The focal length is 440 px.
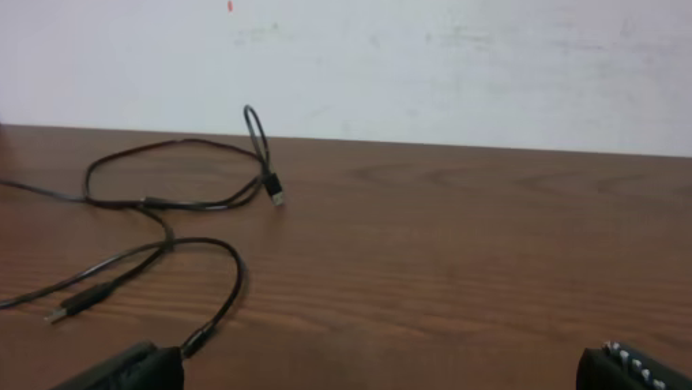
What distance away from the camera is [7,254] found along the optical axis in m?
0.401

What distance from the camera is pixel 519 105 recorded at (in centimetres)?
57.3

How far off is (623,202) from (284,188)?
38.3cm

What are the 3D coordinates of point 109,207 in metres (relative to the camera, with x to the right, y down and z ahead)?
(-0.238, 0.014, 0.467)

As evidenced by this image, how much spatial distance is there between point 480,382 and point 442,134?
1.275 ft

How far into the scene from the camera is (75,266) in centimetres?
38.5

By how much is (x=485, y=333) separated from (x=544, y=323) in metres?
0.048

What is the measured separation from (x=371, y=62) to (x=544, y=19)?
0.217m

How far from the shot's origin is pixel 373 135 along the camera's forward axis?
0.615 metres

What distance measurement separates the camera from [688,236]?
1.371ft

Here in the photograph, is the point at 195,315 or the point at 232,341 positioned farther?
the point at 195,315

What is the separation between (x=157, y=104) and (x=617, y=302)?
594mm

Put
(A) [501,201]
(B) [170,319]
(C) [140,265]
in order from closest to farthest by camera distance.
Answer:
(B) [170,319], (C) [140,265], (A) [501,201]

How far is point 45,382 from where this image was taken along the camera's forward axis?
0.937 ft

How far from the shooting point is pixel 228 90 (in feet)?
1.994

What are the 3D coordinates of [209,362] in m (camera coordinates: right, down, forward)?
(-0.090, 0.111, 0.297)

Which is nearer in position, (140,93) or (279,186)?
(279,186)

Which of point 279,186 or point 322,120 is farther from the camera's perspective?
point 322,120

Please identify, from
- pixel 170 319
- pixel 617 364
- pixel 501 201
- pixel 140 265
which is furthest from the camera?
pixel 501 201

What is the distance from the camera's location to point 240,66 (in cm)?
59.1

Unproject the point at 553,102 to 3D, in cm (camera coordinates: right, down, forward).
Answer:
(27.5, -12.2, 56.7)

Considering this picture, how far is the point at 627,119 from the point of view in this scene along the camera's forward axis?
565 millimetres

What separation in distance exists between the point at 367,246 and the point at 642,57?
17.00 inches
